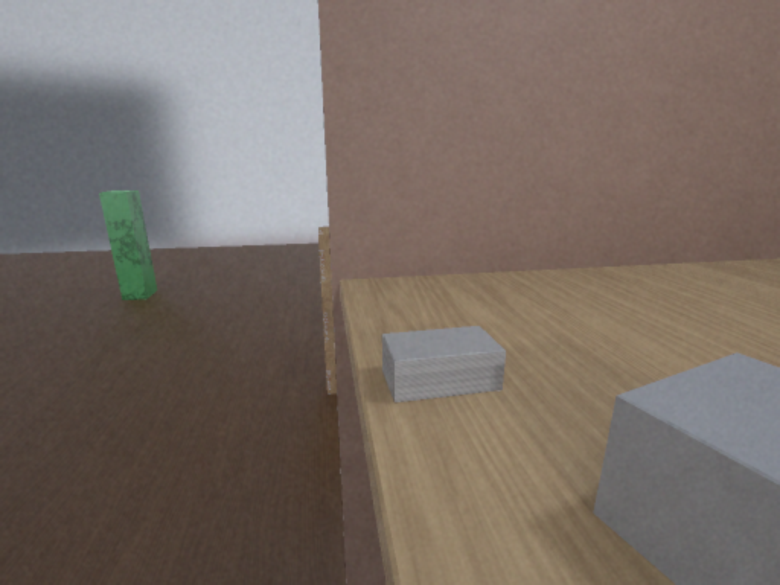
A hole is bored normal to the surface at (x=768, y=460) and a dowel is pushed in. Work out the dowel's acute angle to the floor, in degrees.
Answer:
roughly 90 degrees
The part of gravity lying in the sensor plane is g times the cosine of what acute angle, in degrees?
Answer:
roughly 18 degrees
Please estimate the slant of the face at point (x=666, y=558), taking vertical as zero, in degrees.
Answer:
roughly 0 degrees
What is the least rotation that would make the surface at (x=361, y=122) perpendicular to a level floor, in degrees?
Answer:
roughly 0 degrees
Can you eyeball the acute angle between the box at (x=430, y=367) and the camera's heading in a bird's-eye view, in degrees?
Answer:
roughly 78 degrees
